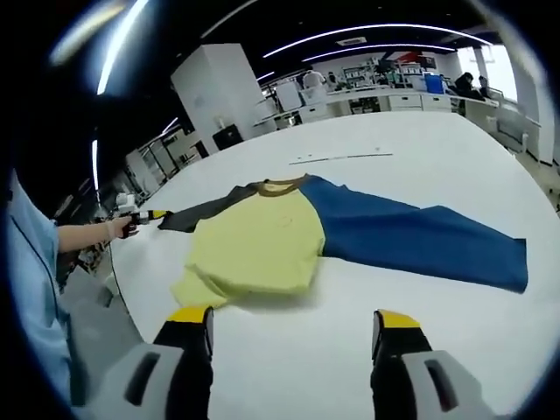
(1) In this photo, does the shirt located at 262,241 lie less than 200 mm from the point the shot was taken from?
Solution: no
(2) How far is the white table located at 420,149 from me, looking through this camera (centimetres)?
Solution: approximately 35.3 cm
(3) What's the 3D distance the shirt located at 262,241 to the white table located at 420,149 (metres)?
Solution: approximately 0.436 m
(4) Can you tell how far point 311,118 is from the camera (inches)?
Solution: approximately 81.1 in
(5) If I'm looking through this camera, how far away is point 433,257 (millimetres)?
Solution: approximately 165 mm
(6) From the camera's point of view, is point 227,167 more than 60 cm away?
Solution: yes
